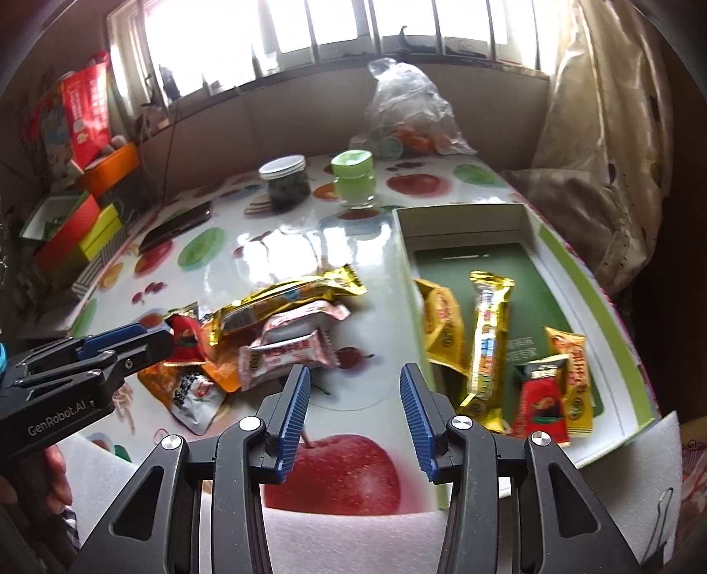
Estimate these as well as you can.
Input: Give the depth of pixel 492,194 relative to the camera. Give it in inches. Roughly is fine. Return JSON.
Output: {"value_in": 13}
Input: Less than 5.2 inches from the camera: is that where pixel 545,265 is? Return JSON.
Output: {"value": false}
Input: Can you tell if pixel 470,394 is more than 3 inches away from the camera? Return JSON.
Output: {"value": true}
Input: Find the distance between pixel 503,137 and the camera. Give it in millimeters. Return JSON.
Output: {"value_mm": 506}
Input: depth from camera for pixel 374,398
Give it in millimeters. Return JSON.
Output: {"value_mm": 167}
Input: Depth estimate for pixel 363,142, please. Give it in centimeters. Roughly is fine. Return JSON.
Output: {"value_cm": 46}
